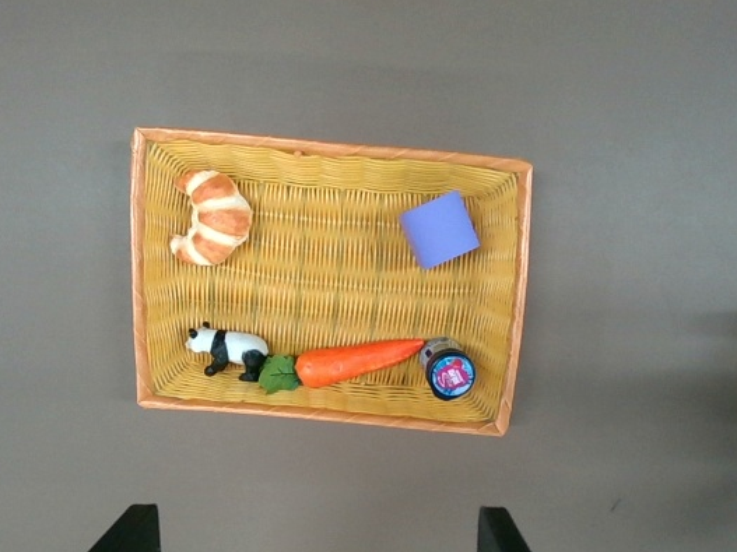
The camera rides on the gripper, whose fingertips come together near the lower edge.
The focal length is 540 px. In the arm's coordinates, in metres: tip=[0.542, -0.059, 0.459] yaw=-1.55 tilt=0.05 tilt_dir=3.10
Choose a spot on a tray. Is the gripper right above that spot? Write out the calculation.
Tray: at (318, 148)
Where the gripper would land: (345, 335)
Gap right in the image ≈ -0.021 m
Gap up in the image ≈ 0.194 m
Image right, in the arm's axes = (cos(yaw), sin(yaw)) = (cos(-1.55), sin(-1.55)) = (0.021, -1.000)
Image up, in the arm's axes = (-sin(yaw), cos(yaw)) = (1.000, 0.021)
Move = gap right * image right + gap up * image up = -0.021 * (0.021, -1.000) + 0.194 * (1.000, 0.021) = (0.194, 0.025) m
Goal = tip + move = (0.542, -0.059) + (0.194, 0.025) = (0.736, -0.034) m
Length of the move = sqrt(0.194^2 + 0.025^2) = 0.196 m
Lined up (within 0.02 m)? 0.196 >= 0.02, so no
